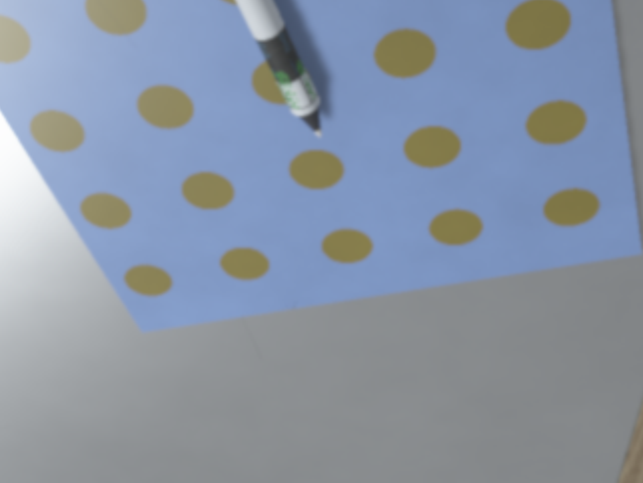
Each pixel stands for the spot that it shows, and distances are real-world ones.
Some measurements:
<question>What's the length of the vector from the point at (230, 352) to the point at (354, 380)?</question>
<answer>6.6 cm</answer>
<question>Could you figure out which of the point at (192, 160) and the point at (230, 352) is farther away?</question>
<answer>the point at (230, 352)</answer>
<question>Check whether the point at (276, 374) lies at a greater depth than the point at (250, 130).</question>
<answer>yes</answer>
